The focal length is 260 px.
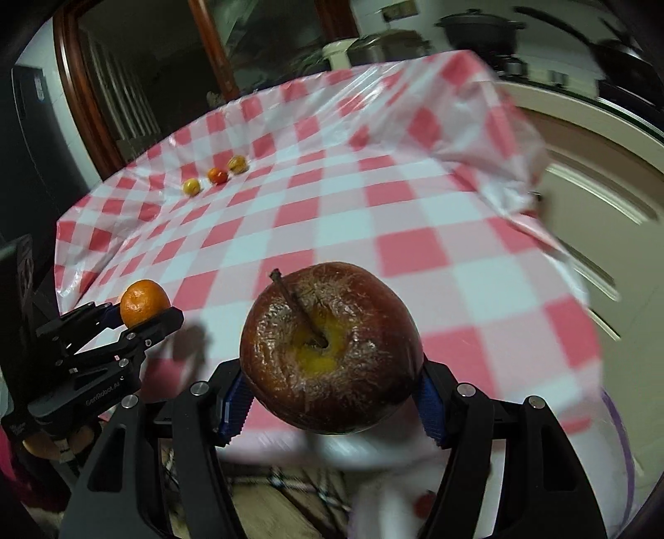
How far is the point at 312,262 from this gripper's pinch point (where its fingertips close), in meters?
0.12

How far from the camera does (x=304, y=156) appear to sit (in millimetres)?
491

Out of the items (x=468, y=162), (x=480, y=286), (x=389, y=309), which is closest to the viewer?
(x=389, y=309)

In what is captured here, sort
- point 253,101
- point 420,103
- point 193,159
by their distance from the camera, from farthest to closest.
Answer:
point 193,159, point 253,101, point 420,103

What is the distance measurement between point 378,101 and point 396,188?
256 mm

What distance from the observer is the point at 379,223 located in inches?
9.87

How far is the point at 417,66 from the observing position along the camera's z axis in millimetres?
297

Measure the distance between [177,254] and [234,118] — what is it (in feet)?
1.27

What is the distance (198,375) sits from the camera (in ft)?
0.56

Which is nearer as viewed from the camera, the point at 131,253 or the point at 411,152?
the point at 411,152

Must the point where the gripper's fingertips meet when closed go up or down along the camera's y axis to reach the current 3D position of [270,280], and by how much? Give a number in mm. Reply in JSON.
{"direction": "up", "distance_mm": 31}

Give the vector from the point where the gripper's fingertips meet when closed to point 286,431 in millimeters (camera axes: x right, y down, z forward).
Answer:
(-29, 57, 1)

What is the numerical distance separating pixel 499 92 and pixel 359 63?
0.93 m

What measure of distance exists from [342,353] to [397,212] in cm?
21.0

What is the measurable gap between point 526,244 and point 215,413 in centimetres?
24.9

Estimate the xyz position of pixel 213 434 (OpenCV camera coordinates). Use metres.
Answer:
(-0.036, 0.048, 0.060)

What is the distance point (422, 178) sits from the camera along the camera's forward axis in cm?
29.9

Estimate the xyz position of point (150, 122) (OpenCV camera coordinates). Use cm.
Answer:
(-232.9, -193.4, 218.2)

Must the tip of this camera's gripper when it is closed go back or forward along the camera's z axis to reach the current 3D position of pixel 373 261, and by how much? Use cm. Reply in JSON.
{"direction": "forward", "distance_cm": 8.5}

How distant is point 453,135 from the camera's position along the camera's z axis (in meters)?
0.26

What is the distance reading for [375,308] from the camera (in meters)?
0.08

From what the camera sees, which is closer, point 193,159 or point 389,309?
point 389,309

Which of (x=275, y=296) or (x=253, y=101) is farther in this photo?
(x=253, y=101)

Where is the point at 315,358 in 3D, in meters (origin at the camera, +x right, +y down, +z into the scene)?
(-0.006, 0.026, 0.077)

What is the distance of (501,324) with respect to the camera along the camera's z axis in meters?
0.14

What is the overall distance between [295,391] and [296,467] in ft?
0.28

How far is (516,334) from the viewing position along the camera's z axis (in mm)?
133
